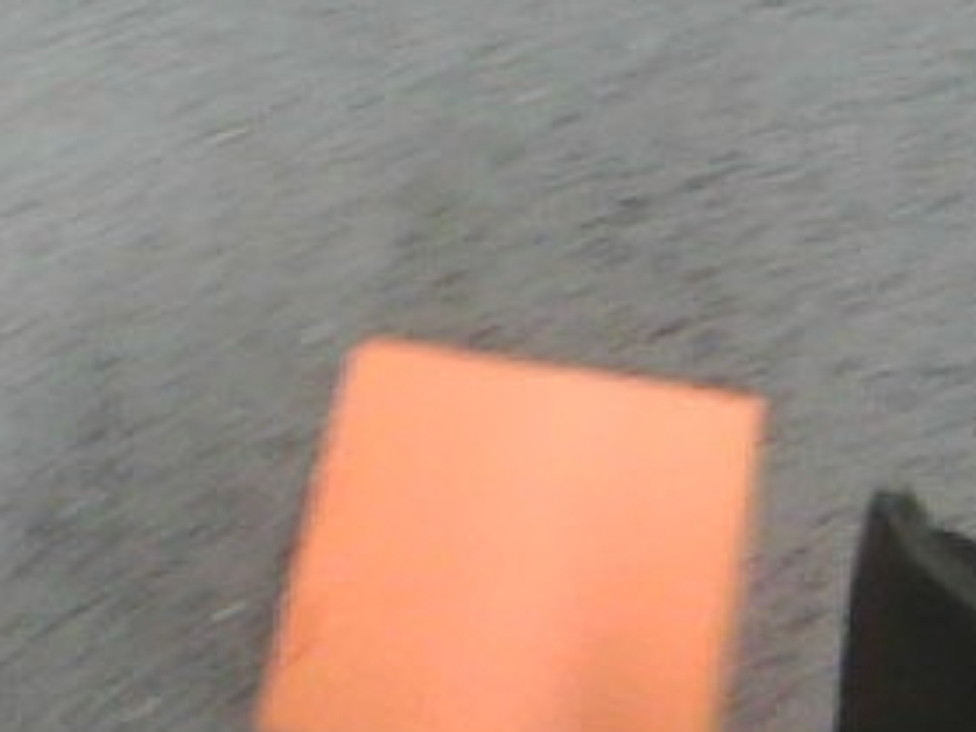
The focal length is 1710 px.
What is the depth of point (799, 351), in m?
0.31
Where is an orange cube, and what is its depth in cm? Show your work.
Pixel: (519, 593)
Edge pixels: (293, 565), (735, 635)
Span in pixels = √((735 − 293)² + (635 − 565)²) = 448 px
Physical span ≈ 6.3 cm
Depth = focal length × physical span ÷ span in pixels = 1710 × 6.3 ÷ 448 = 24.0 cm
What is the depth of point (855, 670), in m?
0.11
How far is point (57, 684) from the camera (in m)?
0.32
